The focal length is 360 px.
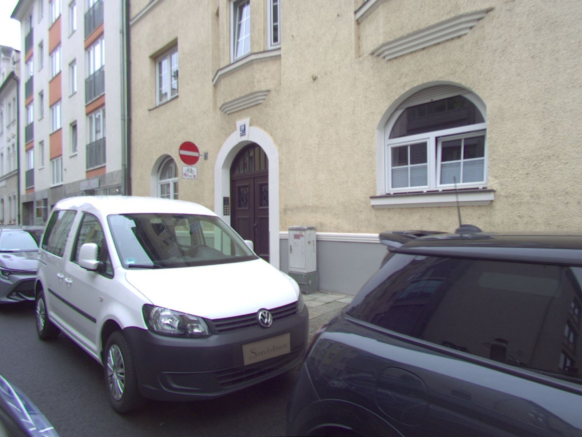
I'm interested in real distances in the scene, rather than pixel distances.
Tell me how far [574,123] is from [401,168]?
240 centimetres

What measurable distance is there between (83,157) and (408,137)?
14878 mm

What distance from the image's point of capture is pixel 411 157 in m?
5.81

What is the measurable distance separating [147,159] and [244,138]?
16.1 ft

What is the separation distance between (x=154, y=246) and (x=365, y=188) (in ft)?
11.1

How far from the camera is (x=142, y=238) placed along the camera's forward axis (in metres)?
5.21

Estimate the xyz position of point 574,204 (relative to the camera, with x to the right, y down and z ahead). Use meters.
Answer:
(3.31, -0.16, 4.11)

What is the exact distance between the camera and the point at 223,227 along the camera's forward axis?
452 centimetres

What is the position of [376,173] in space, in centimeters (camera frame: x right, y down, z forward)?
(142, -73, 594)

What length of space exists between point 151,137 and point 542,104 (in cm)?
1039

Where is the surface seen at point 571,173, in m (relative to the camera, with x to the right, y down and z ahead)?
(3.29, -0.51, 4.13)

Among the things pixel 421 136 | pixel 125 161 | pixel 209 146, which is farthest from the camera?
pixel 125 161

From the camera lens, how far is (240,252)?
4352 millimetres

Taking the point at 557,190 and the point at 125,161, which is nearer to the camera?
the point at 557,190

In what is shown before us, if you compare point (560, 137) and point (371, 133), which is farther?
point (371, 133)

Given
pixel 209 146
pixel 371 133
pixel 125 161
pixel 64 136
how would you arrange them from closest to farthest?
pixel 371 133 → pixel 209 146 → pixel 125 161 → pixel 64 136

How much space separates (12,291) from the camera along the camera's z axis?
6166mm

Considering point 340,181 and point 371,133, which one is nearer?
point 371,133

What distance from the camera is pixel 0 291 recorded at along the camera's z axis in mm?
6130

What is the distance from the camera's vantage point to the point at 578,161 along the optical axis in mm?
4087

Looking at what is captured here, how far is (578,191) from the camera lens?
4062 millimetres

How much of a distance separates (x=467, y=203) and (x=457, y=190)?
23 cm

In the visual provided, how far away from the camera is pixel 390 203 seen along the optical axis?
18.7 ft
